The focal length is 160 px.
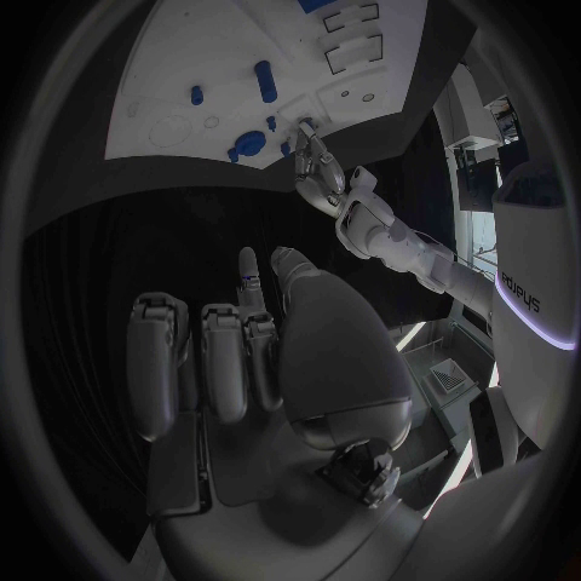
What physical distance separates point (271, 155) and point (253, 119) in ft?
0.527

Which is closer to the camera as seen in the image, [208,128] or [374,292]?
[208,128]

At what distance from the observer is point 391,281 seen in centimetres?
111.9

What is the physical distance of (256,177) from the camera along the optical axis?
0.480 metres

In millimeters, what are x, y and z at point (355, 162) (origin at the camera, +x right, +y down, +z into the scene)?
(289, -426, 568)

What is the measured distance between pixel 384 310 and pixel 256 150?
4.338 feet

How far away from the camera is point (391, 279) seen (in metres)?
1.113

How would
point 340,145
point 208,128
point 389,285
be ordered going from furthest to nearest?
point 389,285, point 340,145, point 208,128

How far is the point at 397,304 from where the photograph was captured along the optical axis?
1.184 m

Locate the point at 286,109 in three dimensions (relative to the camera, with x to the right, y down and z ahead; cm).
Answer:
(0.0, -23.4, 20.2)

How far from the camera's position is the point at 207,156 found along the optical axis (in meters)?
0.263

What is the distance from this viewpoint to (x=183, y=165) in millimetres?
250

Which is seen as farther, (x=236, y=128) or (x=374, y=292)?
(x=374, y=292)

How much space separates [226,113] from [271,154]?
20.0 centimetres

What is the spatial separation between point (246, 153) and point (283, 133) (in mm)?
86

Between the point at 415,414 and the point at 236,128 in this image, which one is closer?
the point at 236,128

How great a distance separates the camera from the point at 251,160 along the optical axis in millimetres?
352

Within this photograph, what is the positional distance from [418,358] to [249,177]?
3.321 metres

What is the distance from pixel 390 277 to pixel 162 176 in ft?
4.504

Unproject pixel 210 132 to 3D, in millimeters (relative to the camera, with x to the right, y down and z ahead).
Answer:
(-124, -204, 199)

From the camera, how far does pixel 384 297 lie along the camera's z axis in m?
1.164

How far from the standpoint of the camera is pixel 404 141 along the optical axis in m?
0.377

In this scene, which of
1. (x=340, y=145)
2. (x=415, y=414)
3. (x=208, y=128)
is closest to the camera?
(x=208, y=128)
